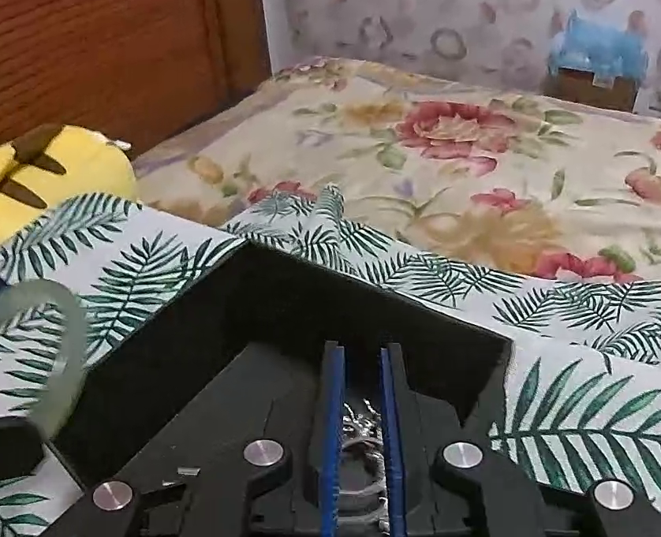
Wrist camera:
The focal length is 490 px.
What's the difference between how far the point at (199, 126) is and how far the point at (45, 332) is from the camera? Round it.

approx. 32 in

Depth of the point at (629, 34) from the viewer? Round it.

approx. 55 in

Tell me how far it is between the point at (629, 34) and the point at (199, 126). Round it.

approx. 61 in

Which is farther from the spot the photo was taken from, the point at (92, 281) or the point at (206, 210)?

the point at (206, 210)

Answer this for the image: the point at (551, 133) closer to the camera than the point at (327, 68)? (Y/N)

Y

